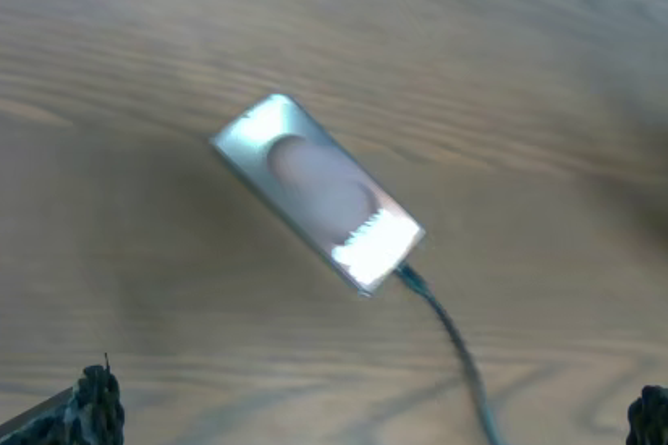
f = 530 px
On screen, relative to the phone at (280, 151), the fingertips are lower.
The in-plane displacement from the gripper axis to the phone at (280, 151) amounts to 8.1 cm left and 4.9 cm down.
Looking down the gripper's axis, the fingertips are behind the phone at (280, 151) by 31.2 cm.
